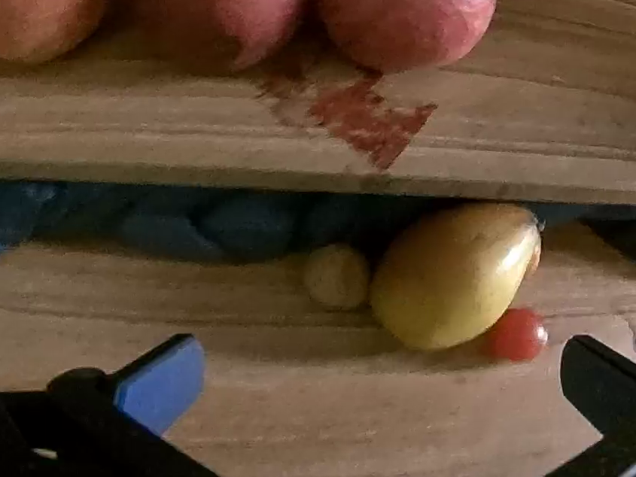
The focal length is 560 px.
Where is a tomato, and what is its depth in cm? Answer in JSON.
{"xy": [517, 335], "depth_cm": 22.3}
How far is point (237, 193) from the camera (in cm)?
21.0
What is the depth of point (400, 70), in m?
0.207
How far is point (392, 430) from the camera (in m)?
0.206
